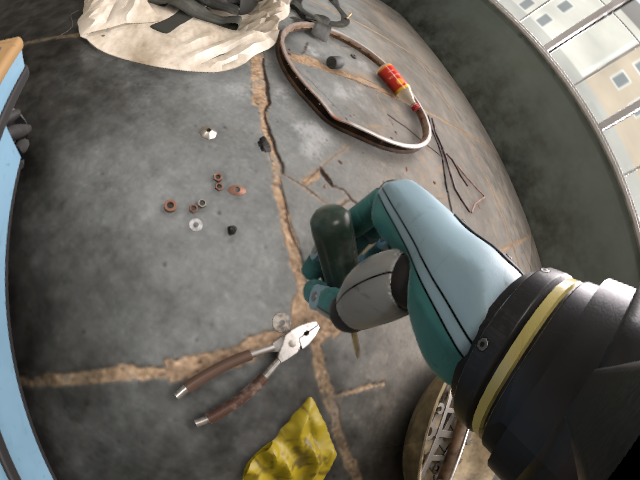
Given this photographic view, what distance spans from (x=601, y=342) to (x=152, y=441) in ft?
1.146

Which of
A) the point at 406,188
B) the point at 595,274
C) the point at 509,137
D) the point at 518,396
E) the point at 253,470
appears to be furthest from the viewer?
the point at 509,137

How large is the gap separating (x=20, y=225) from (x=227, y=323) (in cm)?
29.7

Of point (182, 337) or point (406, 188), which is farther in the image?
point (182, 337)

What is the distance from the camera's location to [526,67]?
116.1 cm

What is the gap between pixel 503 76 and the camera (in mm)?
1320

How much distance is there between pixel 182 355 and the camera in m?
0.251

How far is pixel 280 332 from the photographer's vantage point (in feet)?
1.059

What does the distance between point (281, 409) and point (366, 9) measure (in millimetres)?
1899

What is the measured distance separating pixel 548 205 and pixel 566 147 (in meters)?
0.396

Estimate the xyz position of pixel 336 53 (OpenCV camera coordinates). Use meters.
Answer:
(0.051, -0.573, 0.686)

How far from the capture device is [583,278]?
3.501 feet

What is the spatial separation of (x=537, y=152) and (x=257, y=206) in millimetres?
1799

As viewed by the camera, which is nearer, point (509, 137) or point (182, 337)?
point (182, 337)

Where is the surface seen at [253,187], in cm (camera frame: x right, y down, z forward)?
(-9.6, -7.6, 37.5)

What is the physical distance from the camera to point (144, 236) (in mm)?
269

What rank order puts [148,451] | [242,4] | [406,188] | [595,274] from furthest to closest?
[595,274] > [242,4] > [148,451] > [406,188]

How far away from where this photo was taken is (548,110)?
112.7cm

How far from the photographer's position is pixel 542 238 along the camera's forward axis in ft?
4.267

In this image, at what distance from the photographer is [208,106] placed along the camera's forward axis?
37.7cm

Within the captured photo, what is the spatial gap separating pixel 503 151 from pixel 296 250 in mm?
1778

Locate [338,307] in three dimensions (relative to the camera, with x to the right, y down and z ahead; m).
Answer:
(0.009, 0.032, 0.125)

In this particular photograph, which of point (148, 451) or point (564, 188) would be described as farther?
point (564, 188)
